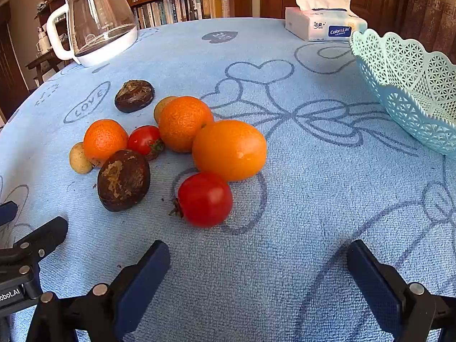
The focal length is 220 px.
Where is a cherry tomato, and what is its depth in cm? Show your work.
Pixel: (205, 199)
Edges: (204, 172), (204, 228)
Size in the image = 228 − 172 = 56 px
Real size ≈ 2.8 cm
Distance = focal length × real size / size in the image = 220 × 2.8 / 56 = 11.0 cm
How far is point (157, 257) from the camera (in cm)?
9.2
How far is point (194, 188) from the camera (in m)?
0.11
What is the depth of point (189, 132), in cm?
13.3
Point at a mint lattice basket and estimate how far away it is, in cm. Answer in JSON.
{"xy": [435, 104], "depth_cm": 19.4}
